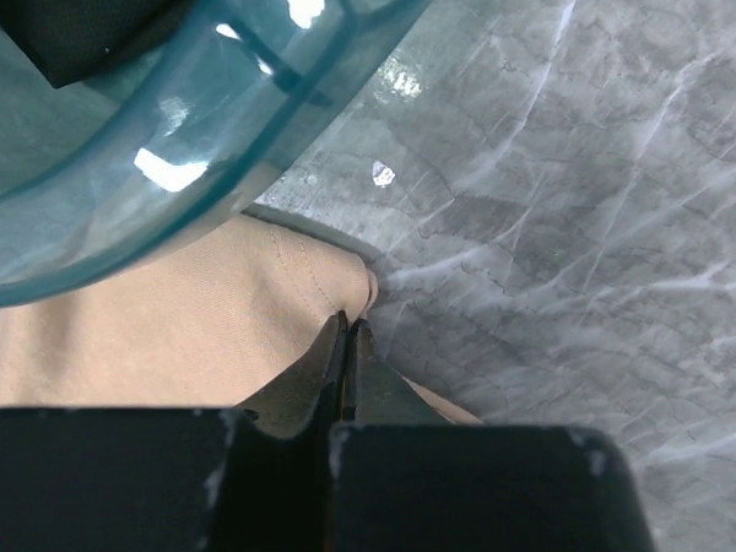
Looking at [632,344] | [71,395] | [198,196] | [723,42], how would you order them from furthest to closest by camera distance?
[71,395] → [632,344] → [723,42] → [198,196]

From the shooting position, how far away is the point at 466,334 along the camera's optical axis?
149 mm

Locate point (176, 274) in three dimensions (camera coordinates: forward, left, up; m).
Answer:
(0.160, 0.064, 0.001)

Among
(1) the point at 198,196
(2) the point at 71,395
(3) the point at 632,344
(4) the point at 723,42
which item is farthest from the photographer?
(2) the point at 71,395

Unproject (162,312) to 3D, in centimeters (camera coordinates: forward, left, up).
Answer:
(16.6, 7.1, -1.2)

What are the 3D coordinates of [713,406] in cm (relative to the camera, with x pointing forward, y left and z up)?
(14.3, -10.5, -4.0)

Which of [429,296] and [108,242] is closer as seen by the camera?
[108,242]

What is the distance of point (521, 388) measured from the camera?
0.497 feet

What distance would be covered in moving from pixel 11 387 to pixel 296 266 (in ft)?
0.412

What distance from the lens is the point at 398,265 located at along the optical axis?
146 mm

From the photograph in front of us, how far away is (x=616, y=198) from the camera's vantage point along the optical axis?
13.1 cm

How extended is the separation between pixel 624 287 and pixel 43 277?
139 millimetres

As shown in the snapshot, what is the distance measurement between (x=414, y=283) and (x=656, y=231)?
70 mm

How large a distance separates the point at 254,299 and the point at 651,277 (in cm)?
12.0

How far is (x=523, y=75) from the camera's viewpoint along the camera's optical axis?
126 mm

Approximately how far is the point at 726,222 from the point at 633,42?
55 millimetres

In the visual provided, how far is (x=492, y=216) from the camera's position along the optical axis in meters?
0.138

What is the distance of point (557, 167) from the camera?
0.431 feet

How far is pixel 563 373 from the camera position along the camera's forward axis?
0.485 feet

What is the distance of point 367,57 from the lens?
0.065 meters

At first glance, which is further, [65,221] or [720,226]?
[720,226]

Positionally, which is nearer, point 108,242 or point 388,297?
point 108,242
